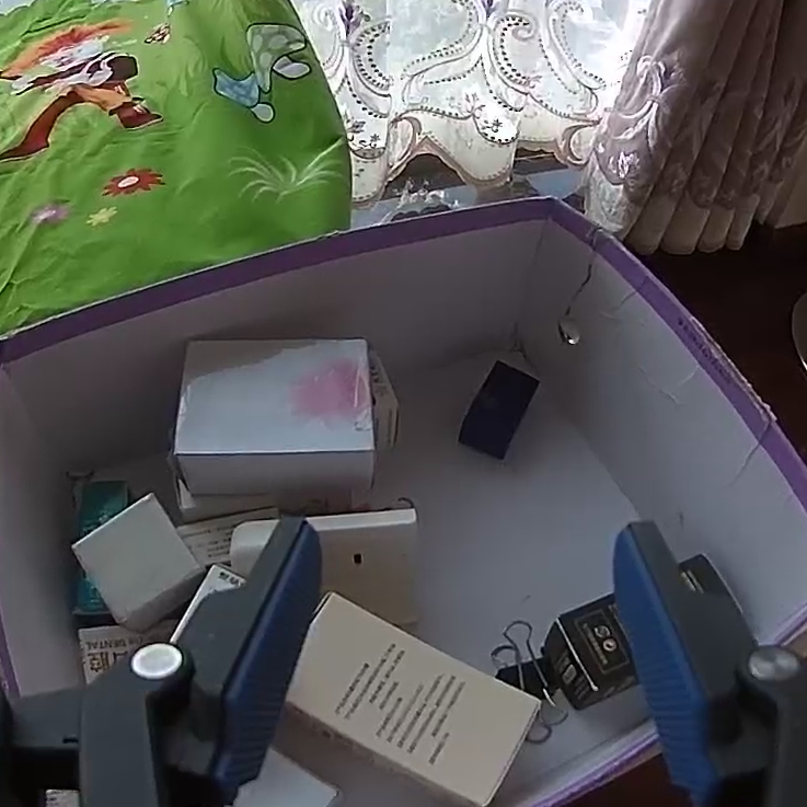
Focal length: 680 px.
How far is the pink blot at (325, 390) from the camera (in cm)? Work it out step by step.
Actual size ≈ 3.5 cm
Opposite edges: (289, 390), (366, 390)
Size in pixels = 366 - 289 = 77 px
Distance from the camera = focal length × actual size / size in pixels = 680 × 3.5 / 77 = 30.9 cm
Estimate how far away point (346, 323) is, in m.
0.347
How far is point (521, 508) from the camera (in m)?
0.354
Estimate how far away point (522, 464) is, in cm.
37.3
